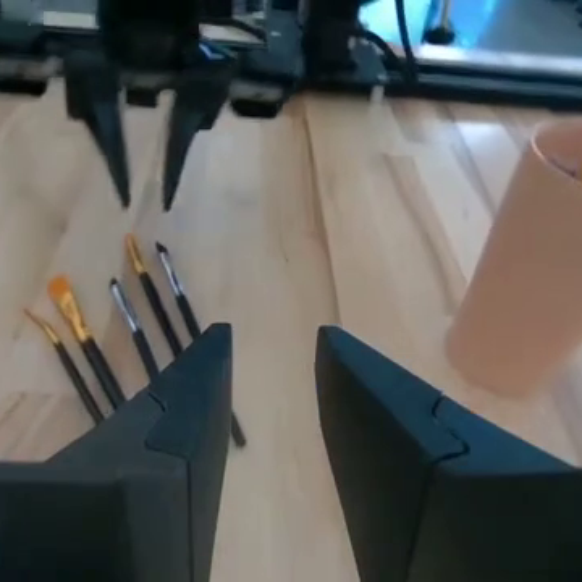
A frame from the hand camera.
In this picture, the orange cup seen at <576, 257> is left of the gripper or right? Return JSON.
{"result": "right"}

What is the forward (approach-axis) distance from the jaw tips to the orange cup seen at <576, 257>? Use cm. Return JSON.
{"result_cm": 11.5}

